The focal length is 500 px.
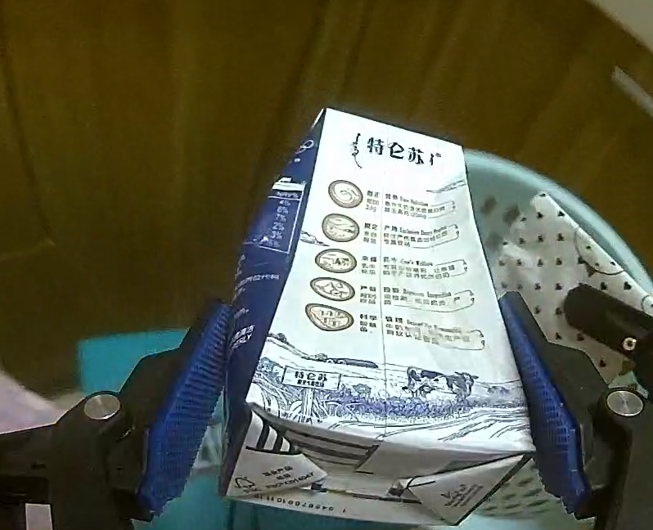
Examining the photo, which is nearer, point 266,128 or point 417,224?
point 417,224

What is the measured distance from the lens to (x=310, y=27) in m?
0.43

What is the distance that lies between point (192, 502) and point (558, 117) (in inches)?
19.69

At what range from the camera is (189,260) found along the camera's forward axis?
25.41 inches

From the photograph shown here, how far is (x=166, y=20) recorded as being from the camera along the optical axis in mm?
351

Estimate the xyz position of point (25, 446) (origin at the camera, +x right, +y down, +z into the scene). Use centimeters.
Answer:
(-5.4, 3.5, 7.5)

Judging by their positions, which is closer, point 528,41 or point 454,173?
point 454,173

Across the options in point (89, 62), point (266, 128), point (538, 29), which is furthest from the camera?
point (266, 128)

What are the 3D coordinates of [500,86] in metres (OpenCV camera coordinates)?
(0.184, -0.186, 0.486)

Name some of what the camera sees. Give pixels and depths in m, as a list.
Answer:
- milk carton (382,307): 0.112 m

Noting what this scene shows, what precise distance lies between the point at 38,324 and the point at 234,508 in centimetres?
36.3

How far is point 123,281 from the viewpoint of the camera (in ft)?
2.00

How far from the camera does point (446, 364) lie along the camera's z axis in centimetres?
10.0

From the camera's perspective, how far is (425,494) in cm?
10.2

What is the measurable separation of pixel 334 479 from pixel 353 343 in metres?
0.03

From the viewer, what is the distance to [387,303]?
0.11 metres

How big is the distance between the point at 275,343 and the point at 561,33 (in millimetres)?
439

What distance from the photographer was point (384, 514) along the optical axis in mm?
111
